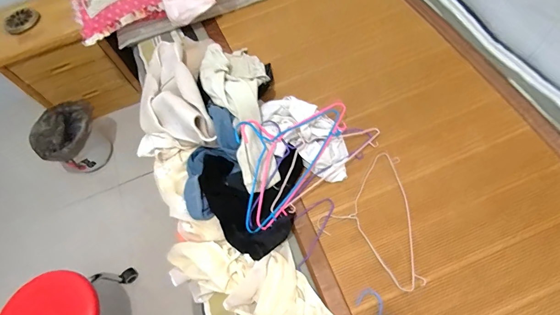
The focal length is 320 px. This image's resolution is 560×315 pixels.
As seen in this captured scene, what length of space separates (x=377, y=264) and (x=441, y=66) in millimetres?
705

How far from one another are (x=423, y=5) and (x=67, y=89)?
5.538 ft

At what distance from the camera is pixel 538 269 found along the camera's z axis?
779 mm

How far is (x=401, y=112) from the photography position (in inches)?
39.64

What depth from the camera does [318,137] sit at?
3.156 feet

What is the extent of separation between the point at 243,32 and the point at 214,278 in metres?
0.974

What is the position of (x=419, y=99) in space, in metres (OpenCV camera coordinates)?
(0.450, -0.188, 1.022)

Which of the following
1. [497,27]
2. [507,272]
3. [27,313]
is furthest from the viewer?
[497,27]

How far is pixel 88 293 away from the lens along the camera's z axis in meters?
1.045

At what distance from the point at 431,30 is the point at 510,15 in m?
0.264

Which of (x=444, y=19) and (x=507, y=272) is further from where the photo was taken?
(x=444, y=19)

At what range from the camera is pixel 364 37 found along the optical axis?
1202 mm

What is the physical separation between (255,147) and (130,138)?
1150 millimetres

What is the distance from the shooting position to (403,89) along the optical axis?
1.049 meters

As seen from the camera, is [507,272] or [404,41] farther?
[404,41]

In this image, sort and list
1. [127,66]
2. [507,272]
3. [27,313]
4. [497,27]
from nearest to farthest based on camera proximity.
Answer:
[507,272] < [27,313] < [497,27] < [127,66]

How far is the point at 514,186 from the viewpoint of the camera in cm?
86.3

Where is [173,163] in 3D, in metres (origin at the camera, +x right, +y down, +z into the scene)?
(-0.336, 0.018, 1.005)

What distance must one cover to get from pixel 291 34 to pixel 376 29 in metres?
0.333

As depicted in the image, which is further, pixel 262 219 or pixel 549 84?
pixel 549 84

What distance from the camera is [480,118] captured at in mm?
962

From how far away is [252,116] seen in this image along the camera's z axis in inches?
35.87

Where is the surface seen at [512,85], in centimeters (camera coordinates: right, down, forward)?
(76.0, -23.5, 103.8)
